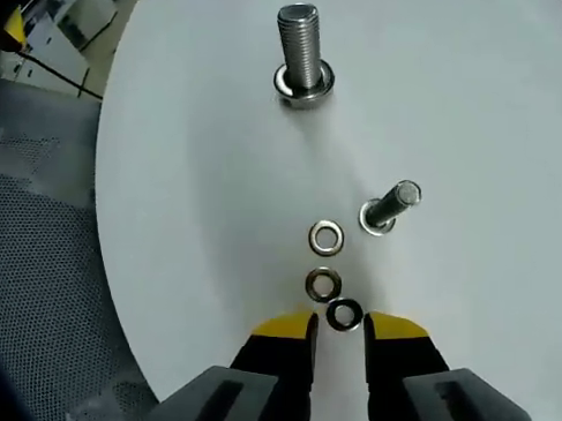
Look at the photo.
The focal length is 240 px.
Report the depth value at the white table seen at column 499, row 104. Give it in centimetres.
12.0 cm.
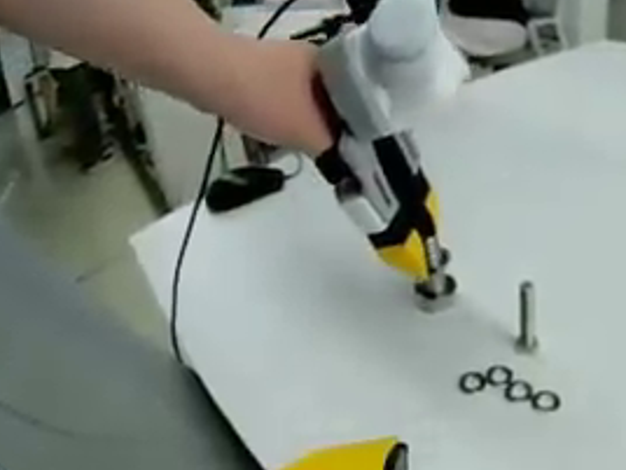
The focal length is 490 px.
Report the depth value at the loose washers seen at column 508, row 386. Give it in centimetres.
30.0 cm.
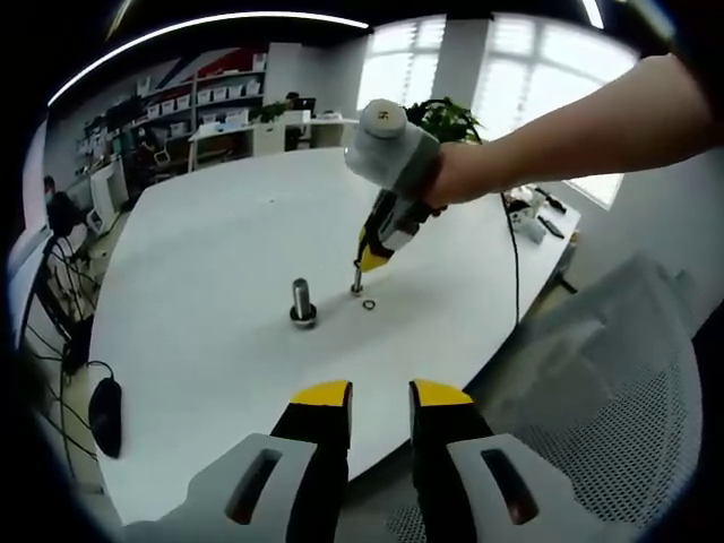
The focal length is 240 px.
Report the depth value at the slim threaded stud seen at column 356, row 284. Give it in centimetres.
34.7 cm.
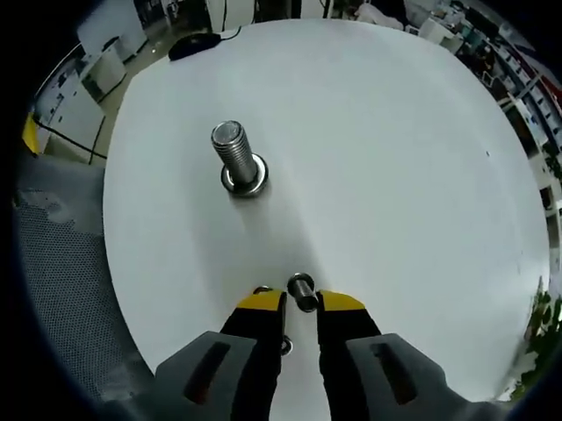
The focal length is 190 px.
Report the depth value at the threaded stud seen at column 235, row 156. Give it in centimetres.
10.0 cm.
